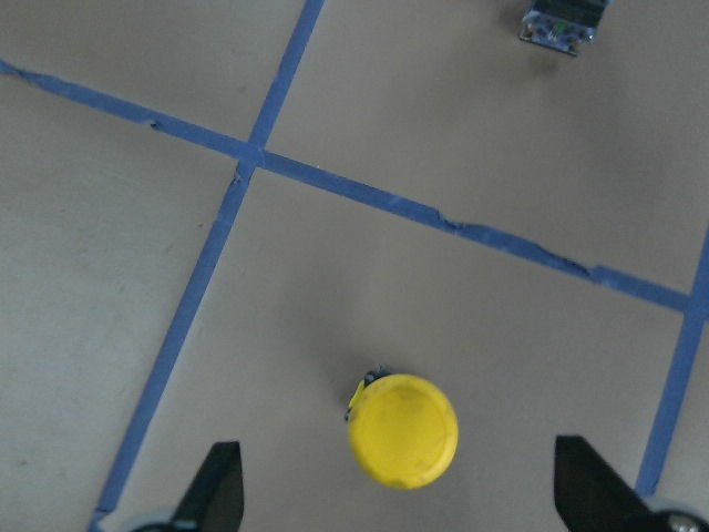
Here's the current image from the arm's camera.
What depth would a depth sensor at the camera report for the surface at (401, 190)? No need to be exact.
The range from the camera to the surface at (401, 190) is 27 cm.

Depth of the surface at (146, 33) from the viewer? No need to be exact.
The scene depth at the surface at (146, 33) is 29 cm.

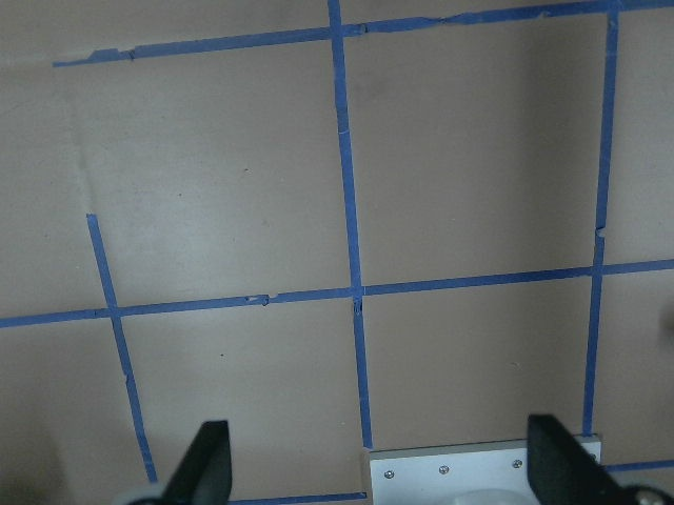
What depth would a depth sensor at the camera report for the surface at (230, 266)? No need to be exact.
The range from the camera to the surface at (230, 266) is 48 cm.

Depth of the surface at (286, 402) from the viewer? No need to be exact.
The scene depth at the surface at (286, 402) is 52 cm.

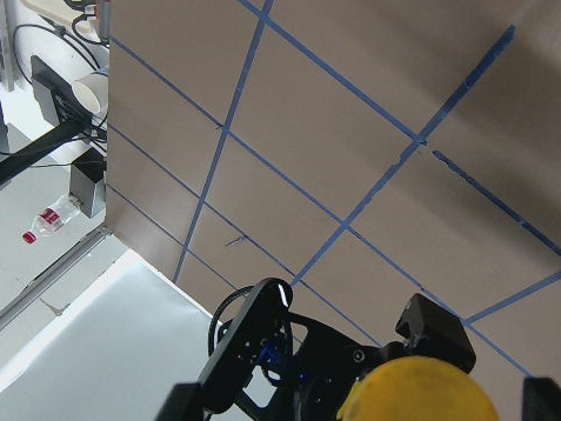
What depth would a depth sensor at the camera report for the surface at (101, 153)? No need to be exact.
The range from the camera to the surface at (101, 153) is 136 cm.

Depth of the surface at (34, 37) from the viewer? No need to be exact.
The scene depth at the surface at (34, 37) is 117 cm.

